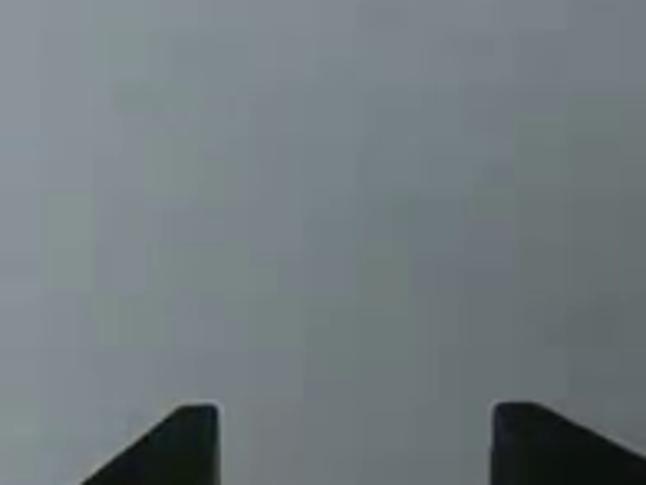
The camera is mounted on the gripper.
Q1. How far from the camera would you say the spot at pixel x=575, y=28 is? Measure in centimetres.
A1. Somewhere near 12 centimetres.

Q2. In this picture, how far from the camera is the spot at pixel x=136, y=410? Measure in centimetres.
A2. Its depth is about 14 centimetres.

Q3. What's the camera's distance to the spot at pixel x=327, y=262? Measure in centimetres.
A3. Roughly 13 centimetres.

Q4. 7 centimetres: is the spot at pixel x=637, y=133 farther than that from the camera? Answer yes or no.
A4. yes

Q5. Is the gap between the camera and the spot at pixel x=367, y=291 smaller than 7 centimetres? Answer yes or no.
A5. no

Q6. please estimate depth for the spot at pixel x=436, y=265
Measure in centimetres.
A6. Approximately 13 centimetres.

